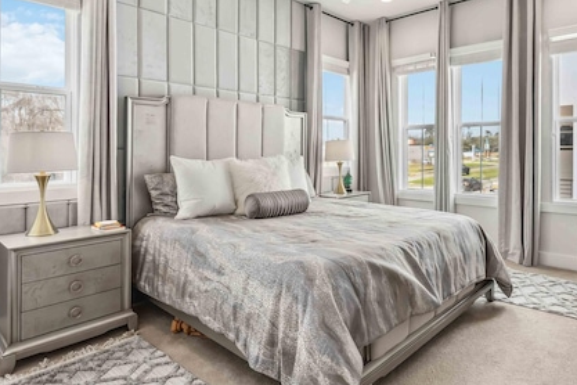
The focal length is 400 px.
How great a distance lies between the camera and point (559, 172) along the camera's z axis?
3.95 meters

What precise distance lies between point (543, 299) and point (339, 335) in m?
2.28

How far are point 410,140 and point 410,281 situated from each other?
3564mm

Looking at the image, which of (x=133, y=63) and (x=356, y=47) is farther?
(x=356, y=47)

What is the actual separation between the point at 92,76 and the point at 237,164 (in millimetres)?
1232

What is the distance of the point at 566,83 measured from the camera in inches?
152

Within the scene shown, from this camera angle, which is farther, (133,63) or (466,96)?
(466,96)

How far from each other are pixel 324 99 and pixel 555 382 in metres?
3.91

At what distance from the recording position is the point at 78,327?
8.65ft

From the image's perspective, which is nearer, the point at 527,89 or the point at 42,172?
the point at 42,172

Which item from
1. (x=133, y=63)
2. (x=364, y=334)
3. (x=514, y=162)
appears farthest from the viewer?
(x=514, y=162)

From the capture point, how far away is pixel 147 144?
3370mm

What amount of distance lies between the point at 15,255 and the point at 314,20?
3.67m

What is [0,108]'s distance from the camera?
2875mm

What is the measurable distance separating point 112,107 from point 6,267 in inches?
49.0

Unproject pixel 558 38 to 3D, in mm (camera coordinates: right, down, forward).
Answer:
(2739, -1558, 3731)

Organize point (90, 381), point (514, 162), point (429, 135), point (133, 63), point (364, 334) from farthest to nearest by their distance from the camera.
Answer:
point (429, 135), point (514, 162), point (133, 63), point (90, 381), point (364, 334)

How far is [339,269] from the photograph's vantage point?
1.87 m

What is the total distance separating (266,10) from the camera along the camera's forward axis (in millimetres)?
4224

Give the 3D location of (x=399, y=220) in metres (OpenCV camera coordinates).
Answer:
(0.79, 0.20, 2.80)

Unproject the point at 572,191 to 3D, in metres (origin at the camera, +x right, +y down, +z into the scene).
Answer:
(2.93, 0.00, 3.91)

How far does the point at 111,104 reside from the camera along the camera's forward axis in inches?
121

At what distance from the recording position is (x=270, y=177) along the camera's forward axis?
3.45 m
